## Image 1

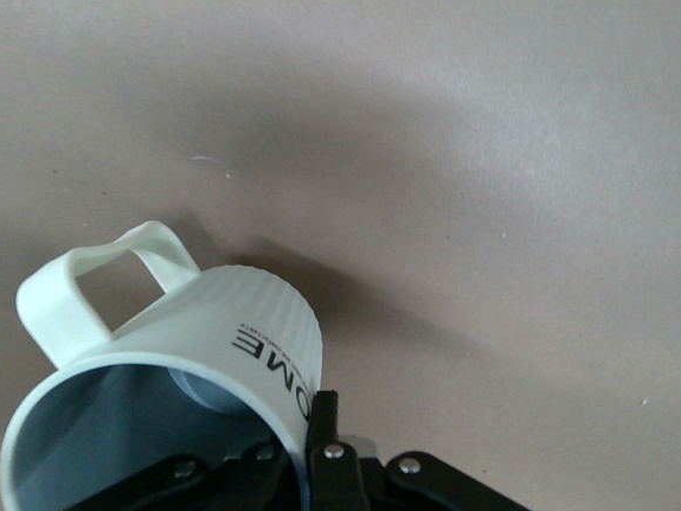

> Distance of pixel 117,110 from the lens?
The z-distance from the camera to pixel 117,110 is 21.4 cm.
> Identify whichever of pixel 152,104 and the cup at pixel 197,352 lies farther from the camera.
Comparing pixel 152,104 with the cup at pixel 197,352, the object at greater depth is pixel 152,104.
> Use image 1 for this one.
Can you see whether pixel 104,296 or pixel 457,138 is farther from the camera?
Between pixel 104,296 and pixel 457,138, the greater distance from the camera belongs to pixel 104,296.
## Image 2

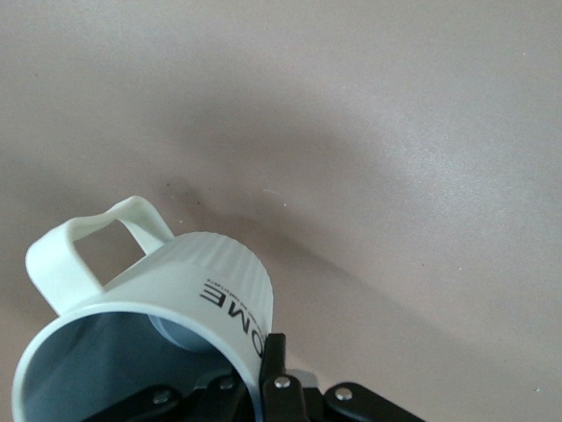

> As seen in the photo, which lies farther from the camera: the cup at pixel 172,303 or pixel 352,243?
Ranking the cup at pixel 172,303 and pixel 352,243 by depth, the farther comes out as pixel 352,243.
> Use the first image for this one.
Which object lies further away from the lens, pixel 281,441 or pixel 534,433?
Looking at pixel 281,441 and pixel 534,433, the one further back is pixel 534,433.
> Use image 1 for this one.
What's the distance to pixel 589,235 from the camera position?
Relative to the camera, pixel 589,235 sits at a depth of 20.1 cm.
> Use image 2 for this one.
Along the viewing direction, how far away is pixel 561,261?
The image puts pixel 561,261 at a depth of 24.1 cm.
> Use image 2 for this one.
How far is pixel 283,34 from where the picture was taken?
From where the picture was taken, pixel 283,34 is about 24.5 cm away.
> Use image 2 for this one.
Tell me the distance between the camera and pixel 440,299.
The z-distance from the camera to pixel 440,299 is 25.9 cm.
